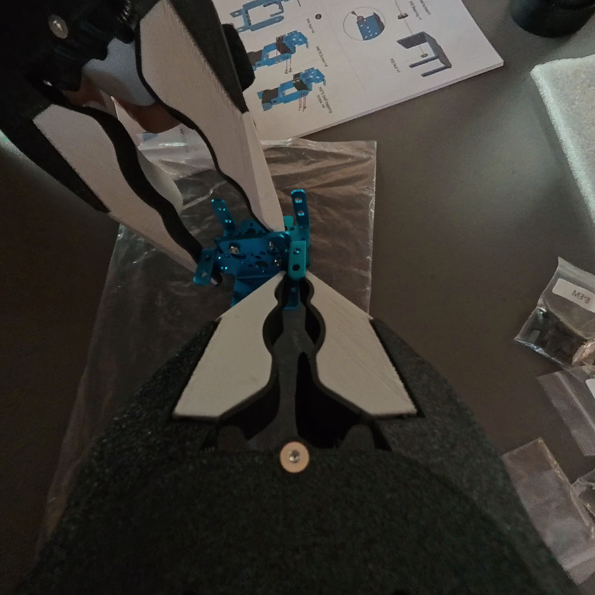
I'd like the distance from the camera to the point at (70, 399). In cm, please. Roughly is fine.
Roughly 16 cm.
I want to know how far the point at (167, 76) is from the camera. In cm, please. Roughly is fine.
Roughly 10 cm.
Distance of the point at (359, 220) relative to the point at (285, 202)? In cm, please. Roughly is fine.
Roughly 5 cm.
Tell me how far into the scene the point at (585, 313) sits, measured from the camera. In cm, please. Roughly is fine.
Roughly 14 cm.
